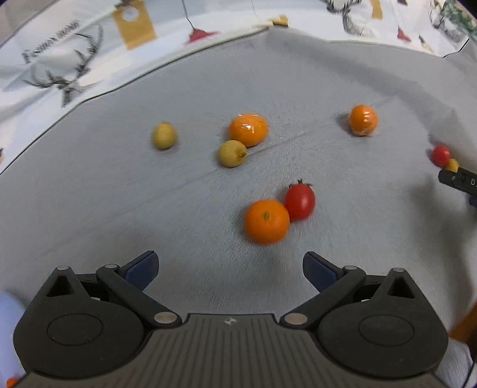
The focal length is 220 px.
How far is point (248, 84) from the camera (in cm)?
25.5
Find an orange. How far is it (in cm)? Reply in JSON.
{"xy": [266, 221], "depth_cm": 16.7}
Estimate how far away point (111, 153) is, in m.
0.227
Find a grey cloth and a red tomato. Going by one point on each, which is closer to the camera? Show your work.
Grey cloth: at (119, 194), depth ~ 20.7 cm
Red tomato: at (300, 201), depth ~ 17.7 cm
Depths: 17.7 < 20.7
Closer to the camera: red tomato
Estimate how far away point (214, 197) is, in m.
0.202
